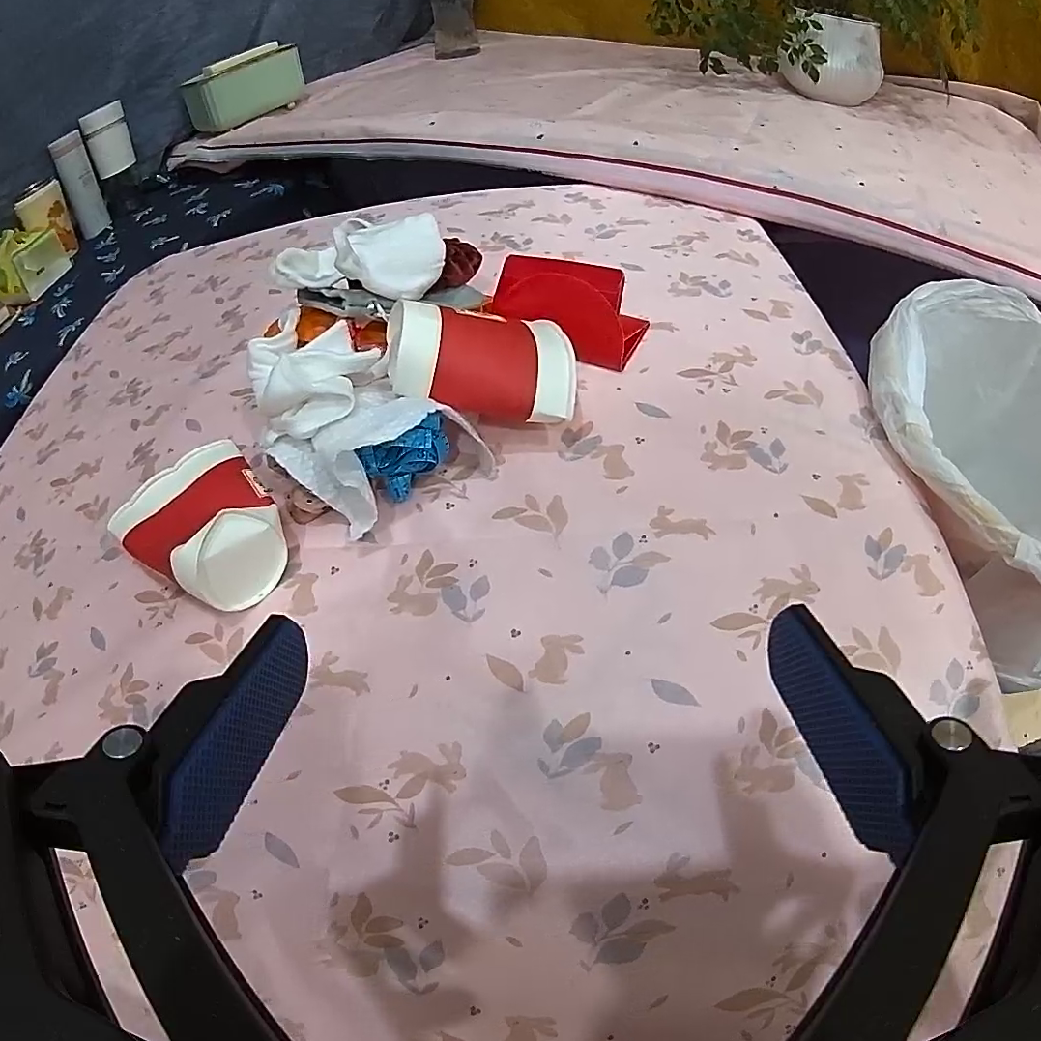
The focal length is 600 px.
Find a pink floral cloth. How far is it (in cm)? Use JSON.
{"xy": [539, 821], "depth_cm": 18.1}
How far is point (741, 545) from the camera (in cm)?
25.4
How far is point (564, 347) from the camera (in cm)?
29.8
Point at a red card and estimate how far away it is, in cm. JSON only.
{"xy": [571, 293], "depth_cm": 33.6}
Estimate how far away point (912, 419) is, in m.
0.265
